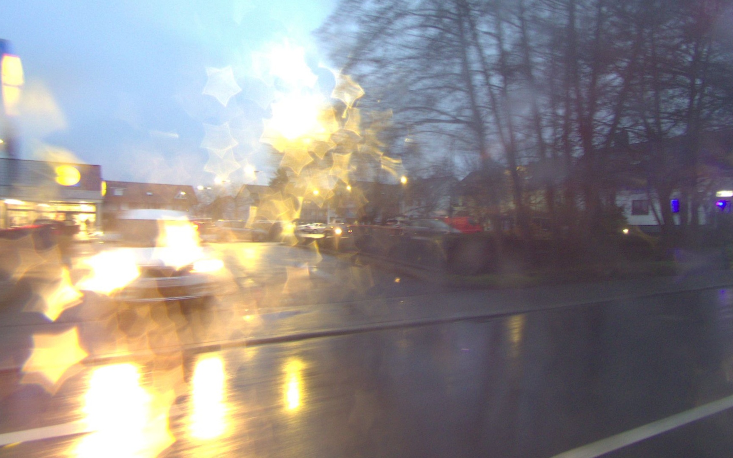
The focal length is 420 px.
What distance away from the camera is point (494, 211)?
14.1m

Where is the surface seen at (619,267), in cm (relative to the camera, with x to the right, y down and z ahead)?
(743, 110, 1228)

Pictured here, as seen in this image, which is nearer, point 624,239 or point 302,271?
point 302,271

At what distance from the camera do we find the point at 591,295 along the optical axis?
904 cm

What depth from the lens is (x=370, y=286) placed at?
31.4 ft

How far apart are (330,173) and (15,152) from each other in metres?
10.4

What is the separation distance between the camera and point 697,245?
21442 millimetres

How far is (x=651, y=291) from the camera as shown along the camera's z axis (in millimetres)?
9862

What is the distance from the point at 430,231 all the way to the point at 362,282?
7.67ft

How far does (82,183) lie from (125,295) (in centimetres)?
3977

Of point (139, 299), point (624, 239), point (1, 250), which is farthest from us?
point (624, 239)

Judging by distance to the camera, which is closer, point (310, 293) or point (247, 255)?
point (310, 293)

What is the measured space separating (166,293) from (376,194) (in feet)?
37.3

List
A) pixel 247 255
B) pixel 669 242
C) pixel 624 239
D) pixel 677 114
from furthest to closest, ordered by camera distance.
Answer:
pixel 624 239 > pixel 669 242 > pixel 247 255 > pixel 677 114

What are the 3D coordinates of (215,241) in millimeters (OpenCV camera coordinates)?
(-2729, 215, 7593)

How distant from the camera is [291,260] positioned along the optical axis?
526 inches

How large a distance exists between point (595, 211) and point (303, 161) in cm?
1140

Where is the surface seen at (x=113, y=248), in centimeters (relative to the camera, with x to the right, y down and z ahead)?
(-419, 31, 697)

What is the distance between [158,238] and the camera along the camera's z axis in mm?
6963

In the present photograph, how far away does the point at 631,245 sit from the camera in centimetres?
2240

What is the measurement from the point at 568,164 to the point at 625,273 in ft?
14.7

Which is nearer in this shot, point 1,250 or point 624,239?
point 1,250

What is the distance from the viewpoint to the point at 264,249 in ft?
55.2
